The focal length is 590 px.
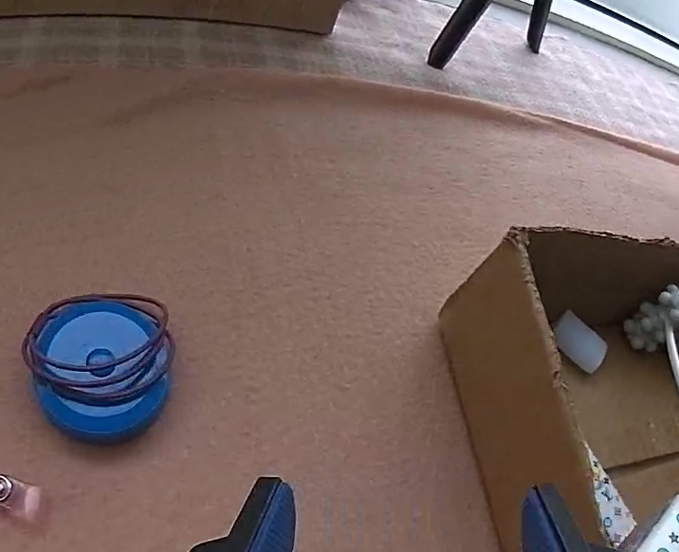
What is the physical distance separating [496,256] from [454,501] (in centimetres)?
9.5

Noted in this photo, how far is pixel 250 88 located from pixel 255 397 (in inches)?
6.77

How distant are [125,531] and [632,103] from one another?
1.780ft

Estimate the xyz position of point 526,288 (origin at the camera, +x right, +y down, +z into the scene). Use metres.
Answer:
(0.064, 0.004, 0.194)

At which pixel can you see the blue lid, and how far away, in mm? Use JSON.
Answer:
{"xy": [101, 417], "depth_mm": 173}

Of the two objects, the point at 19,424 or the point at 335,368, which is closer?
the point at 19,424

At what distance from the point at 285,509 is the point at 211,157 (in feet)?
0.643

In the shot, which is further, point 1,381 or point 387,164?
point 387,164

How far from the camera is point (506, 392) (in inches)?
7.93

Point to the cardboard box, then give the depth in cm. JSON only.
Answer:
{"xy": [491, 376], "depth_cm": 21.3}

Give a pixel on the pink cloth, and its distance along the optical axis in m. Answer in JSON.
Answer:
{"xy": [216, 224], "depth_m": 0.246}

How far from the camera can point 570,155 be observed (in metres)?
0.383

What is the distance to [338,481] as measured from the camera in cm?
20.1

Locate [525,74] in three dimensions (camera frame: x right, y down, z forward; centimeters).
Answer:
(14.5, -16.6, 43.6)

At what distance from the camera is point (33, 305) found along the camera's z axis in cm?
19.8

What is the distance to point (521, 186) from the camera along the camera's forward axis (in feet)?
1.109

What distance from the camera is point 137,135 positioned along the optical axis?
25.9cm

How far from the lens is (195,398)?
0.658ft

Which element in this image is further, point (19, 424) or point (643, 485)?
point (643, 485)

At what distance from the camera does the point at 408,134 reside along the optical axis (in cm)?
32.5
